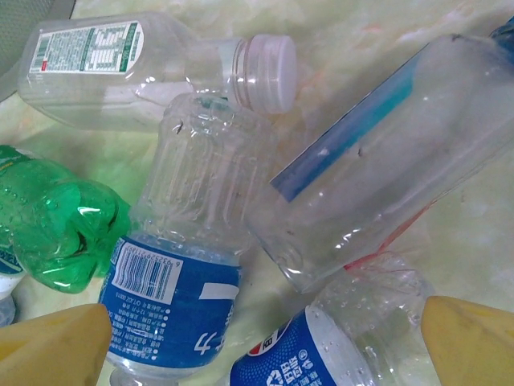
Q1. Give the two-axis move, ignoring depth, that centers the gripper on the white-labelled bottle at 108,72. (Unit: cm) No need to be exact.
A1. Adjust 8cm left and 6cm up.

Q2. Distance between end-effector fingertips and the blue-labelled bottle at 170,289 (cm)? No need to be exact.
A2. The gap is 5cm.

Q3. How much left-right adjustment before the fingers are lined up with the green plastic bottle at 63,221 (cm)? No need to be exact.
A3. From here, 10cm left.

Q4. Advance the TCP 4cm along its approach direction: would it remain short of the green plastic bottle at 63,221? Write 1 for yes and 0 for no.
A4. 1

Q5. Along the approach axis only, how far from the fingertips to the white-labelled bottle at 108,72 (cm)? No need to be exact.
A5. Approx. 11cm.

